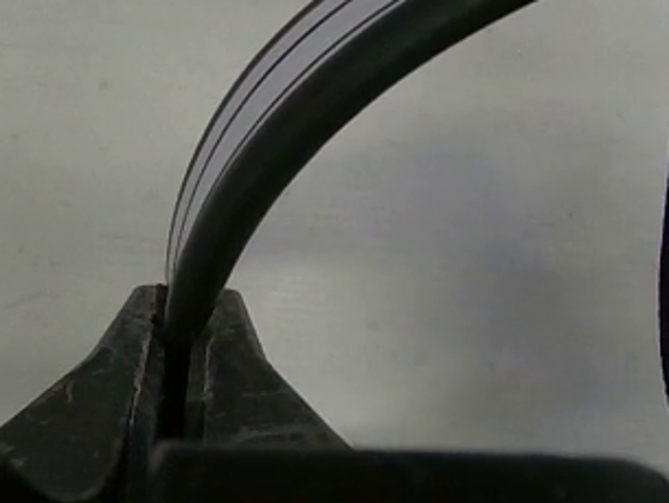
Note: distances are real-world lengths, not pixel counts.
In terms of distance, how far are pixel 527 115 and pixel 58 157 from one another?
16.1 centimetres

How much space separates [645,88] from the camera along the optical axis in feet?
1.038

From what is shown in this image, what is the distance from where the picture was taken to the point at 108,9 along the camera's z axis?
0.927 feet

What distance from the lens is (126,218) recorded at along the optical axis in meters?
0.276

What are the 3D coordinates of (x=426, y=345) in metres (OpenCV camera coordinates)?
(0.029, 0.031, 0.291)

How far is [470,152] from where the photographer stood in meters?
0.301

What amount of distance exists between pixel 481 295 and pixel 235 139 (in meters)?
0.198

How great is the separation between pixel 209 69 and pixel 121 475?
0.768 ft

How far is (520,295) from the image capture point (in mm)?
299

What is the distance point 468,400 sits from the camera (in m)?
0.291

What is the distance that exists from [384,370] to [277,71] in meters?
0.189

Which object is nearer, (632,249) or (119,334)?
(119,334)

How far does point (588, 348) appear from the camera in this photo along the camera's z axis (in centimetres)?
30.1

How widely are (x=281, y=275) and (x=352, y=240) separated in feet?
0.087

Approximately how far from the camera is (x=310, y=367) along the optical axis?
28.2 cm

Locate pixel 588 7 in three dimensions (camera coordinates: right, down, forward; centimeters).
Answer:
(9.0, -8.7, 31.6)

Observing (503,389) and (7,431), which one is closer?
(7,431)

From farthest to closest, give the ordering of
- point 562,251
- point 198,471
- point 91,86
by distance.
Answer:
1. point 562,251
2. point 91,86
3. point 198,471

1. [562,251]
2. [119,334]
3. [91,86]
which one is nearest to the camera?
[119,334]

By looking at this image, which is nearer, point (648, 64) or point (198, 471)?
point (198, 471)

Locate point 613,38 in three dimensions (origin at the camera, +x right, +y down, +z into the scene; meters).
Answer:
(0.098, -0.076, 0.316)

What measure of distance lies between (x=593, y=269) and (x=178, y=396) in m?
0.231

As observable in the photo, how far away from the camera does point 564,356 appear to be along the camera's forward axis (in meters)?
0.299
